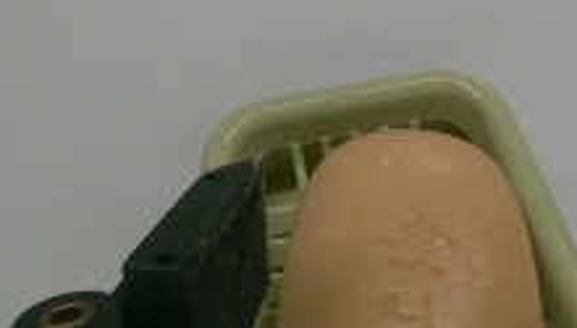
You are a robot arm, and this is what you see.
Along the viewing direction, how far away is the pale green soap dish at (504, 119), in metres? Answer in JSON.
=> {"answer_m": 0.148}
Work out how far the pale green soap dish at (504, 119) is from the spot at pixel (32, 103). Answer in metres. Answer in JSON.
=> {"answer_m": 0.159}
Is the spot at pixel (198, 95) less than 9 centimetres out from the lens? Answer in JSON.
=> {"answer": false}
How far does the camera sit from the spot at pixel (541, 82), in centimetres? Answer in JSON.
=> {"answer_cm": 19.1}
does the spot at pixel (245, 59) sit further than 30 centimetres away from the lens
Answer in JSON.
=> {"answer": false}
